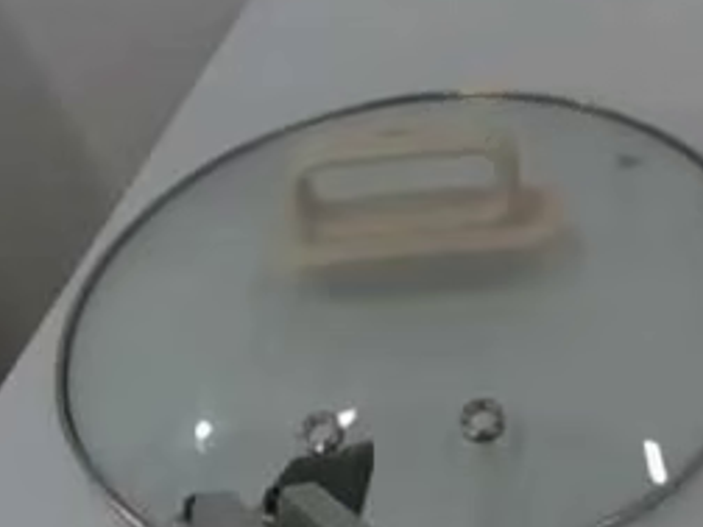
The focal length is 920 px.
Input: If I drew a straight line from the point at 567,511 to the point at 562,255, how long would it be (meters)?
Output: 0.119 m
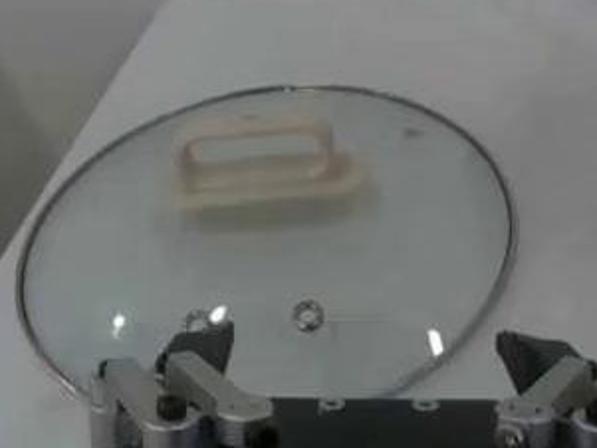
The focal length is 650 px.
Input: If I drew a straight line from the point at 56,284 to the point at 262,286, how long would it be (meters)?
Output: 0.113 m
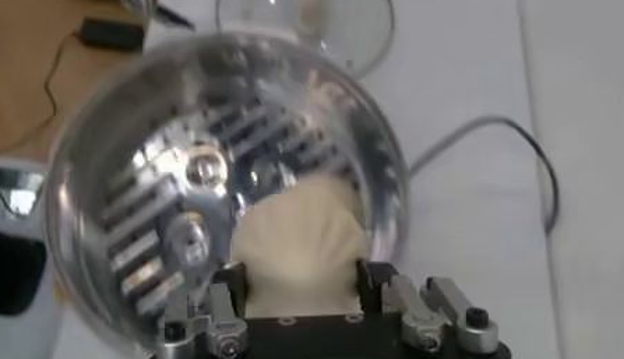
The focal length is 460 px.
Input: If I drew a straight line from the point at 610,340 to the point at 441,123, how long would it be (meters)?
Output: 0.331 m
